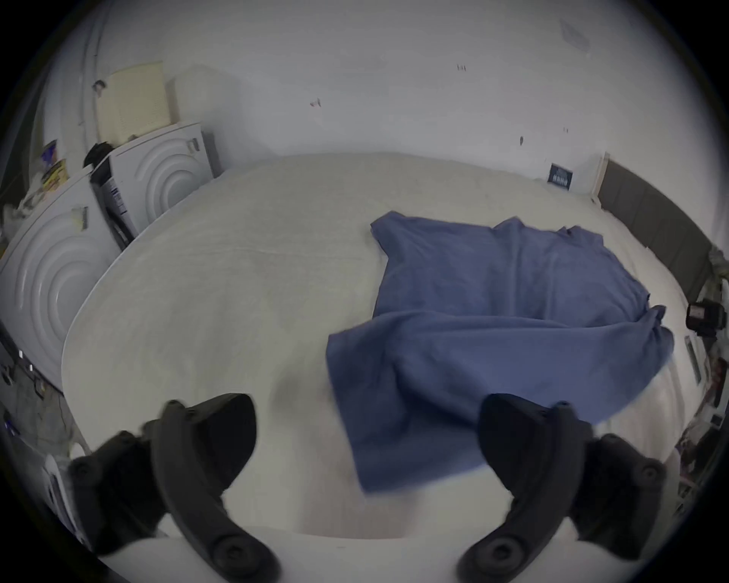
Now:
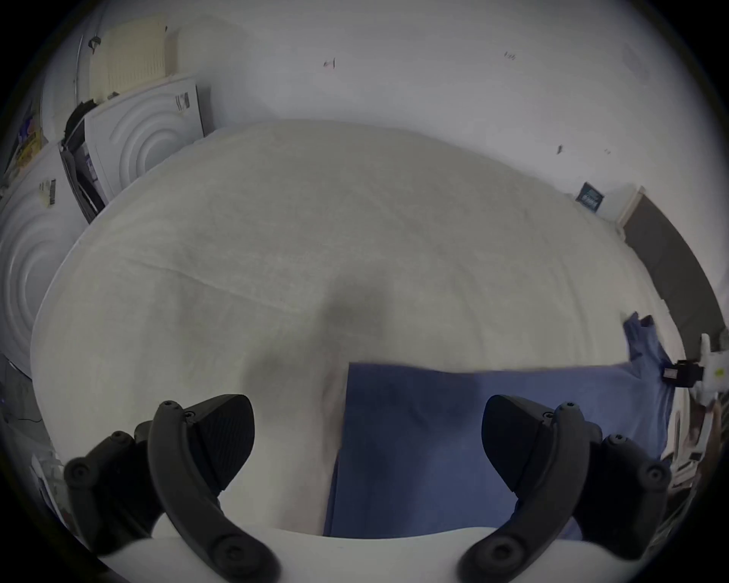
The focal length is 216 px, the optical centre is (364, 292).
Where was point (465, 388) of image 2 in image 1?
[447, 270]
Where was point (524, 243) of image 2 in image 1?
[482, 210]
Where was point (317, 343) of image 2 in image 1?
[360, 259]
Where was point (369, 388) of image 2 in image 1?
[392, 272]
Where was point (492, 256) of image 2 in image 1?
[455, 217]
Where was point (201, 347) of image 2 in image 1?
[287, 272]
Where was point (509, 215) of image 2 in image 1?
[471, 197]
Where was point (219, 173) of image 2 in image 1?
[257, 197]
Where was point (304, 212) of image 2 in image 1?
[334, 210]
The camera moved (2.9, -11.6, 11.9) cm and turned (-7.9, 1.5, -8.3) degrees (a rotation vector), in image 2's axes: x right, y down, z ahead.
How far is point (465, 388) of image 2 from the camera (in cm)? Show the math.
Same point in image 1: (447, 270)
Lens distortion: too large to triangulate
Depth ≈ 13.5 cm
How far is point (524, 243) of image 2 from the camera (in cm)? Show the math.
Same point in image 1: (482, 210)
Lens distortion: too large to triangulate
Depth ≈ 25.4 cm
